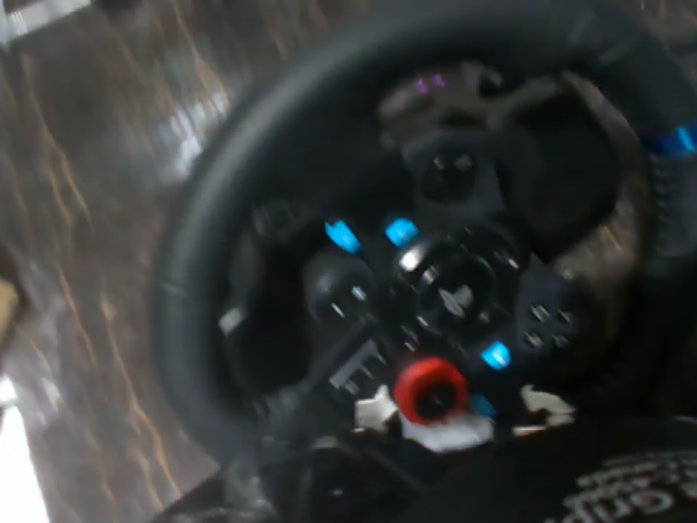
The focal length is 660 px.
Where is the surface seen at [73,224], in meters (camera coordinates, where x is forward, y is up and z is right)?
(0.537, 0.030, -0.225)

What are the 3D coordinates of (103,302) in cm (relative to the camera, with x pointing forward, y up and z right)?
(51.4, -3.2, -19.2)

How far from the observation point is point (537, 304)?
1.011 feet

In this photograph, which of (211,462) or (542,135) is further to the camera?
(211,462)

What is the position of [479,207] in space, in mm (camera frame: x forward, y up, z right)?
(297, 25, 59)

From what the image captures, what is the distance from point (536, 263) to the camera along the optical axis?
1.014ft

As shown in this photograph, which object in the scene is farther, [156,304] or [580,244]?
[580,244]

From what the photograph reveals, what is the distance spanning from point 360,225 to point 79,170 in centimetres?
36.4

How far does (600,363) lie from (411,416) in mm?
125

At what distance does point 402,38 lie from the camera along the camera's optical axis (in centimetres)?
23.8

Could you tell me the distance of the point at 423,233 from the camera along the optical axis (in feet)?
0.938

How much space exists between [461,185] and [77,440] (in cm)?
36.3

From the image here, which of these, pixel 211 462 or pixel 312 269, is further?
pixel 211 462

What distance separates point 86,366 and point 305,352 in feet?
0.866

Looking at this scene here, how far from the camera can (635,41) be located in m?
0.267

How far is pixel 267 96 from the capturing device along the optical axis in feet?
0.771

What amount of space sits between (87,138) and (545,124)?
1.247 ft

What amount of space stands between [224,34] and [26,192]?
213 millimetres

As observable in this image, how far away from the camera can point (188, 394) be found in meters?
0.290

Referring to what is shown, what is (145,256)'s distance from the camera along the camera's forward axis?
51.9 centimetres

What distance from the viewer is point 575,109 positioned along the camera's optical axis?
0.374 metres

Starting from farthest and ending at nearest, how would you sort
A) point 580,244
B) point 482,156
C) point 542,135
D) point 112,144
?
1. point 112,144
2. point 580,244
3. point 542,135
4. point 482,156

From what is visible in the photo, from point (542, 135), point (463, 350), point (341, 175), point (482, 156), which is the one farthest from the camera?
point (542, 135)
